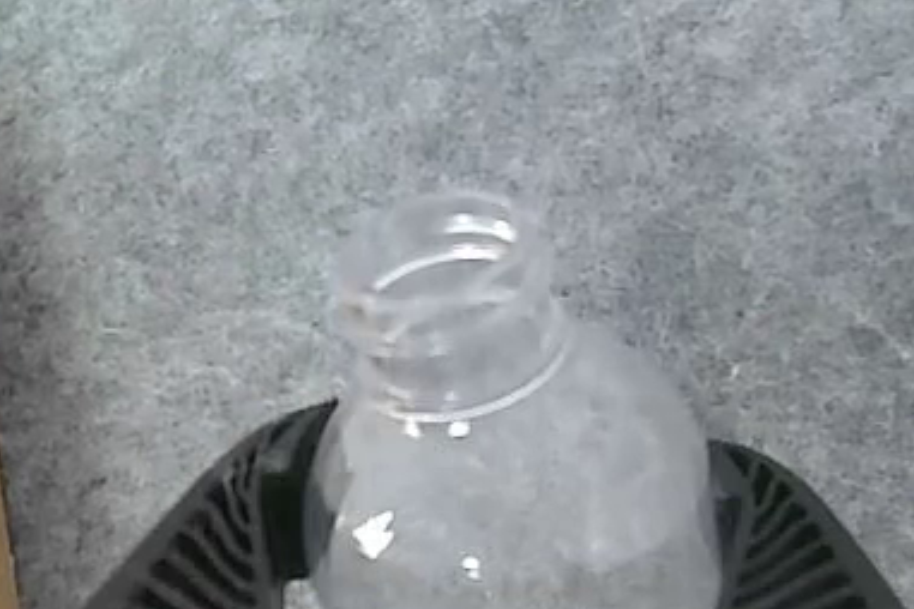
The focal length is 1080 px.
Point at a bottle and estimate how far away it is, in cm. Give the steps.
Position in the image: (512, 538)
Edge pixels: (308, 523), (711, 523)
Size in pixels = 711 − 308 = 403 px
True size ≈ 4.5 cm
Distance = focal length × true size / size in pixels = 1080 × 4.5 / 403 = 12.1 cm
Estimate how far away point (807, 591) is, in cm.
10.1
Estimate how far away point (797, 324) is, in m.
0.209
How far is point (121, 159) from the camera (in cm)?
26.6
